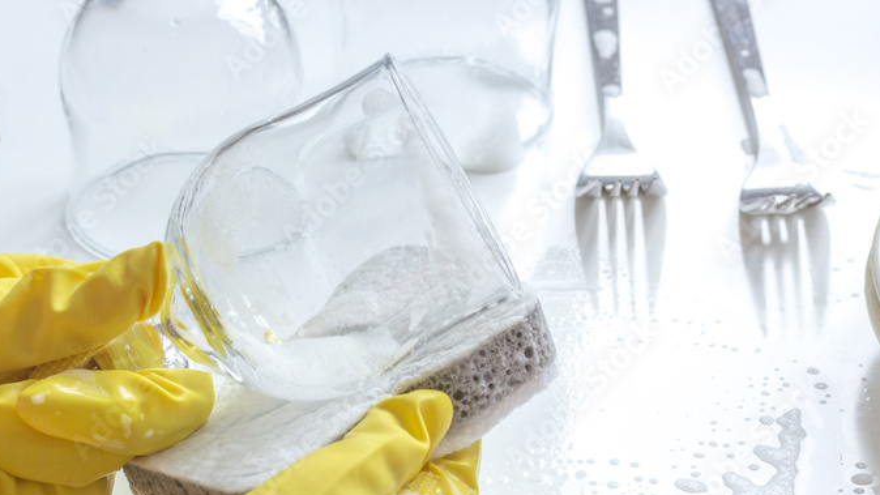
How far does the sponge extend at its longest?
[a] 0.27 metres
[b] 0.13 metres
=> b
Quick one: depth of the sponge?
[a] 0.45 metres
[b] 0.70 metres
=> a
